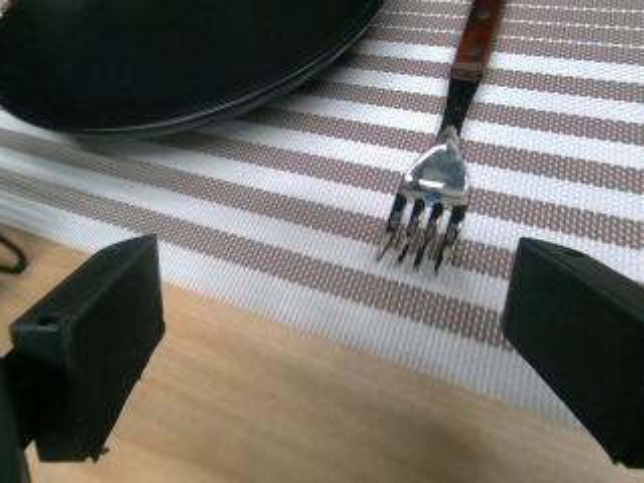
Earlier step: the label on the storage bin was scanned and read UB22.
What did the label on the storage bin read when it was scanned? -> UB22
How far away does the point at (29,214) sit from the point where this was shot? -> 18 centimetres.
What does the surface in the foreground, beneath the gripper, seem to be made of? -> It seems to be made of light-coloured wood.
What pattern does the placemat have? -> It has brown and white stripes.
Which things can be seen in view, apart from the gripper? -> A fork, a dark plate or pan, a placemat and a table.
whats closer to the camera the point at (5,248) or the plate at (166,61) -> The point at (5,248).
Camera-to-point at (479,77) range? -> 19 centimetres.
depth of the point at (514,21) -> 21 centimetres.
